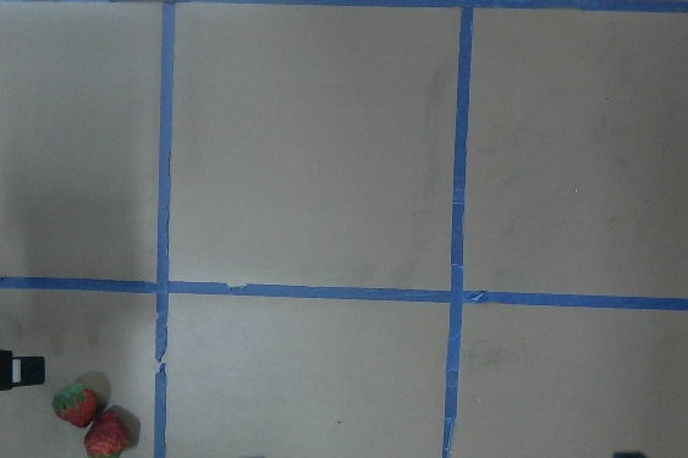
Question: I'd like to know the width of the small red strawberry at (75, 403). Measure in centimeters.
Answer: 3.5 centimeters

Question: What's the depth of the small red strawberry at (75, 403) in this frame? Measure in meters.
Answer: 0.464 meters

